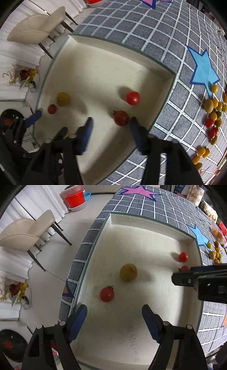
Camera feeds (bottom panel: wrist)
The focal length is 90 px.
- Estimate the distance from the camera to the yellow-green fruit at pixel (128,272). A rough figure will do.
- 12 cm
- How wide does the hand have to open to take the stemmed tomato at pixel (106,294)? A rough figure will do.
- 2 cm
